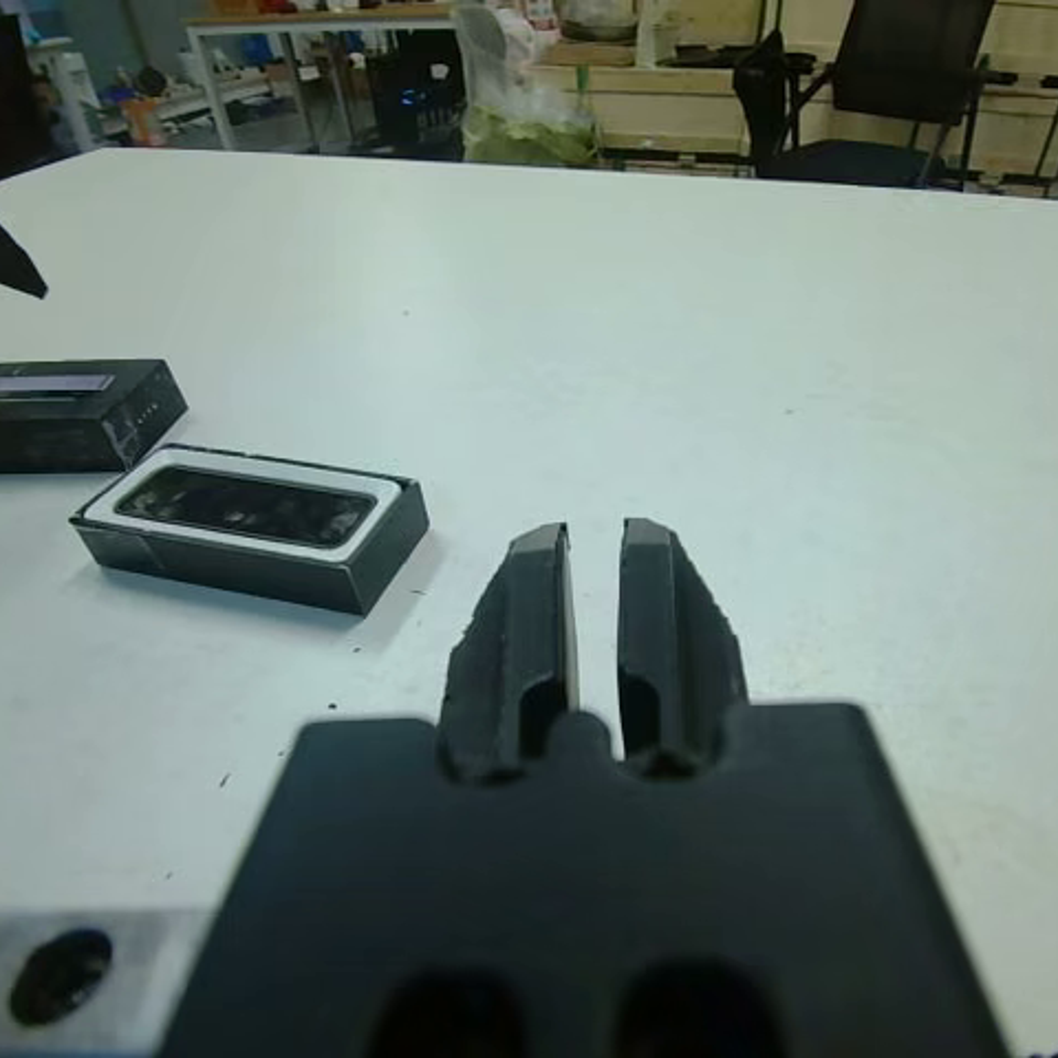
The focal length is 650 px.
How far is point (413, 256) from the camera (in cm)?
46.0
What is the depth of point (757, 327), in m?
0.37
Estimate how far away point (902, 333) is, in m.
0.36
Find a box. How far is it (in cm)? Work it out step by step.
Position in the image: (344, 576)
Edge pixels: (89, 501), (412, 551)
Size in the image = √((412 - 89)² + (551 - 501)²) = 327 px
Real size ≈ 11.1 cm
Depth = focal length · real size / size in the image = 650 · 11.1 / 327 = 22.1 cm
